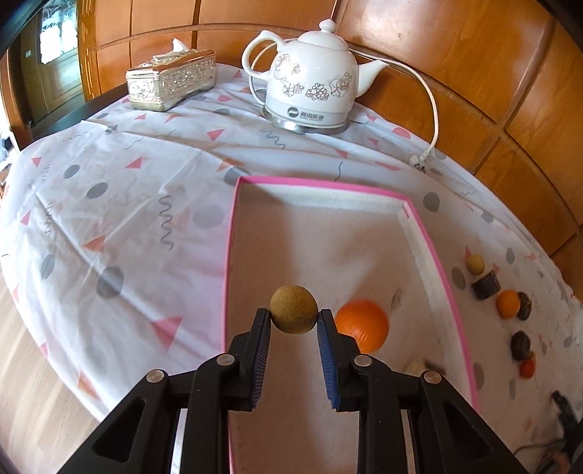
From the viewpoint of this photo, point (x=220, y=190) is 9 in away.
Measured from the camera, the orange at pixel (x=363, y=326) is 5 in away.
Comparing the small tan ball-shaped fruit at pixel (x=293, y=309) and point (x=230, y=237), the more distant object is point (x=230, y=237).
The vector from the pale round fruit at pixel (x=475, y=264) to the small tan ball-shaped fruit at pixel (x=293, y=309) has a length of 10 in.
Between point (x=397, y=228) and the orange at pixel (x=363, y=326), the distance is 6 in.
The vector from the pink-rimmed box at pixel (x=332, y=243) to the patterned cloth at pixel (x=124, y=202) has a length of 9 in.
